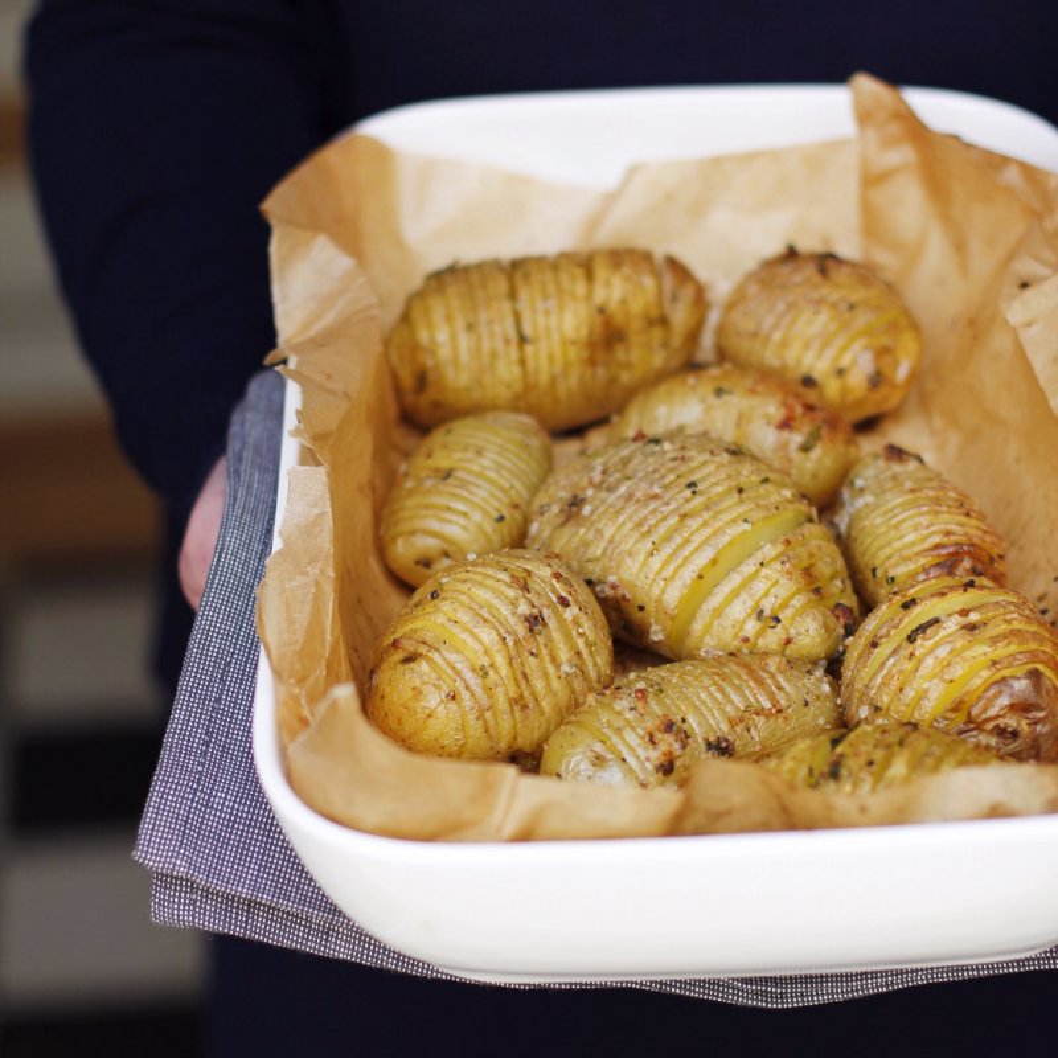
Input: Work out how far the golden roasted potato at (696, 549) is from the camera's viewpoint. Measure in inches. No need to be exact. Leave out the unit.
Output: 21
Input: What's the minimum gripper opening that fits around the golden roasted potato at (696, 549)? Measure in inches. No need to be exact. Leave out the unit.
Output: 2
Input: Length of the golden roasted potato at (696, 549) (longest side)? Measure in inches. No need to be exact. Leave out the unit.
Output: 3
